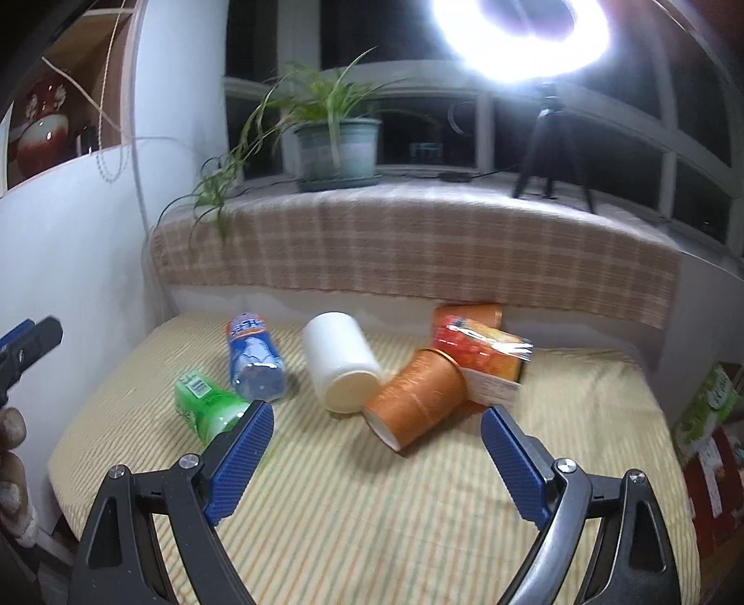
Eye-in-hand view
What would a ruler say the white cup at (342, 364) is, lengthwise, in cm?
11.4

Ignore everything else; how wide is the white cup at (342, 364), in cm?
6.5

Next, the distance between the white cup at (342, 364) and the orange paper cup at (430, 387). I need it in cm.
8.3

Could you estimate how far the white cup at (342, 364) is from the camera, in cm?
26.3

